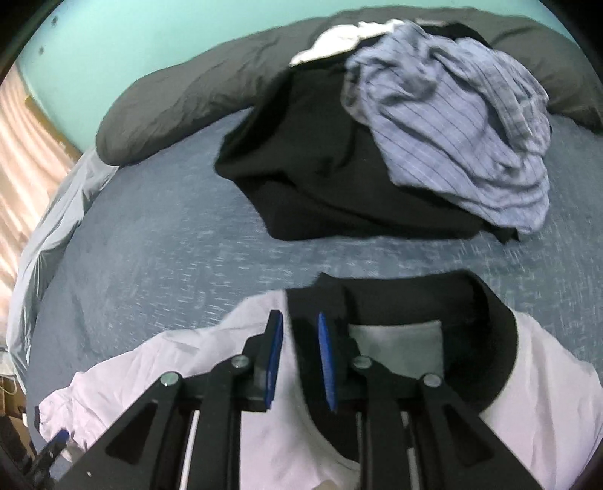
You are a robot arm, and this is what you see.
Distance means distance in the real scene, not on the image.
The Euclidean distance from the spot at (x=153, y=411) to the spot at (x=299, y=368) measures 10 centimeters.
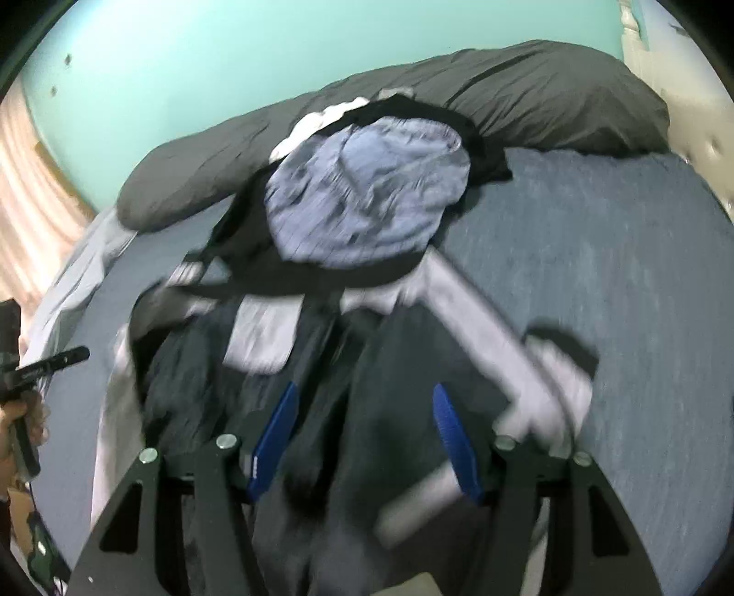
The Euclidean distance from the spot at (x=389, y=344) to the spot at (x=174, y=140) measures 114 centimeters.
